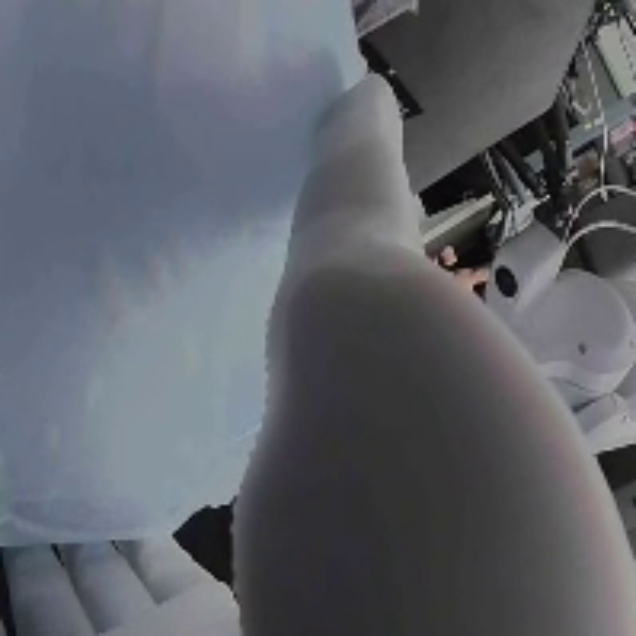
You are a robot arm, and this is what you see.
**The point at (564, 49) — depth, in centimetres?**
It's about 43.8 centimetres away.

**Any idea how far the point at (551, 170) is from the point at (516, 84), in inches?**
Roughly 13.9 inches.

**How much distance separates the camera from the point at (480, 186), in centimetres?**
Looks like 153.0 centimetres.

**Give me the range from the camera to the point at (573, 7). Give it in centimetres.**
It's 35.8 centimetres away.

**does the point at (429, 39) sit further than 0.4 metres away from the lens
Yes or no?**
No

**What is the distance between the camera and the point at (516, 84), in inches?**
18.8 inches.

